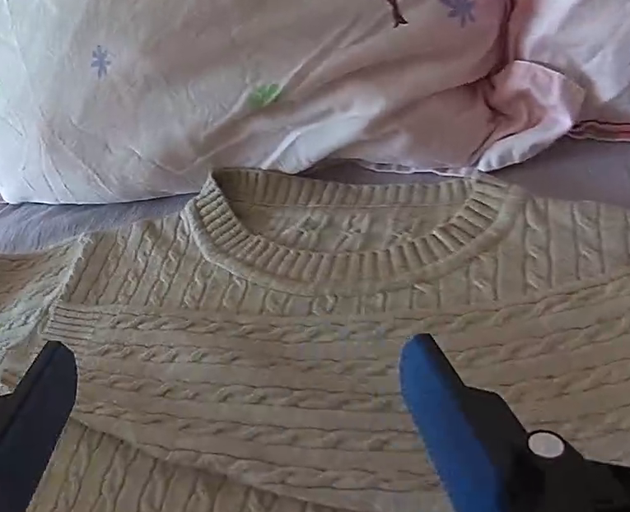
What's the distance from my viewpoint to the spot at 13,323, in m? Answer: 0.353 meters.
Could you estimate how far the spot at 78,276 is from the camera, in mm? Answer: 358 millimeters.
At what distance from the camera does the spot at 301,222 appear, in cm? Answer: 33.3 centimeters.
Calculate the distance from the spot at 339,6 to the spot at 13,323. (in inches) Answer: 13.2 inches.
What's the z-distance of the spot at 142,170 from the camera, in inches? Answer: 14.2 inches.
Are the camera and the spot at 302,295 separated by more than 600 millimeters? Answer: No.
